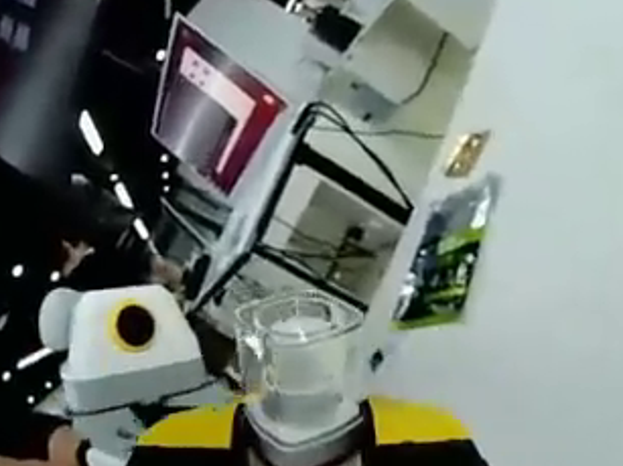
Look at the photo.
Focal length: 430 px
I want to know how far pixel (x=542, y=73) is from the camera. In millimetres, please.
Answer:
Somewhere near 408 millimetres.
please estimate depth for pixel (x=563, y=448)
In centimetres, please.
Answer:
The depth is 18.2 centimetres.
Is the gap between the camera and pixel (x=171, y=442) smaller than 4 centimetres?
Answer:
no
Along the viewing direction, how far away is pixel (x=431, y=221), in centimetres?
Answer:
It's about 47.5 centimetres away.
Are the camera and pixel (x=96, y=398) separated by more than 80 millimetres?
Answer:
yes
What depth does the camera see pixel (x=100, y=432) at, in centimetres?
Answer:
17.7 centimetres from the camera.
